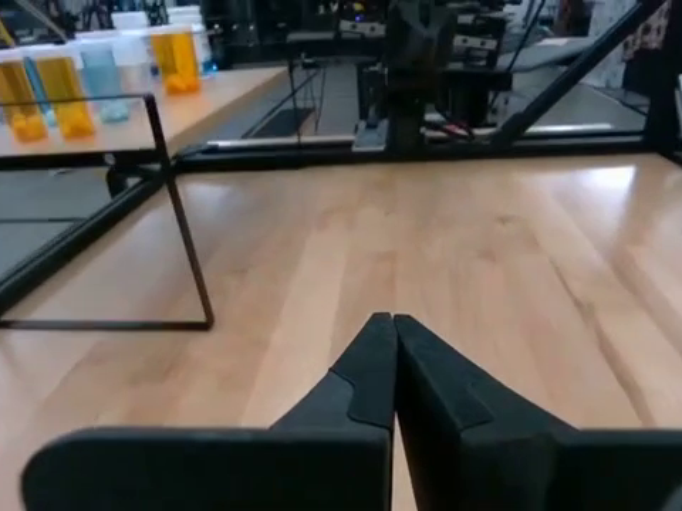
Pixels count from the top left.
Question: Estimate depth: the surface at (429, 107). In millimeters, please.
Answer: 712

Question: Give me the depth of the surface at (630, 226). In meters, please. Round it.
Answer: 0.46

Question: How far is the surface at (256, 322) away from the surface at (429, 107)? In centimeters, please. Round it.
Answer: 49

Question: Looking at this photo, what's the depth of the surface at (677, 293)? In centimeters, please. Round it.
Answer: 35

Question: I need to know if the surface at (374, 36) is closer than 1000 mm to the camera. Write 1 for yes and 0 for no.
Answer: 1

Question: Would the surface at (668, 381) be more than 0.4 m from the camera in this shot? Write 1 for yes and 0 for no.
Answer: 0

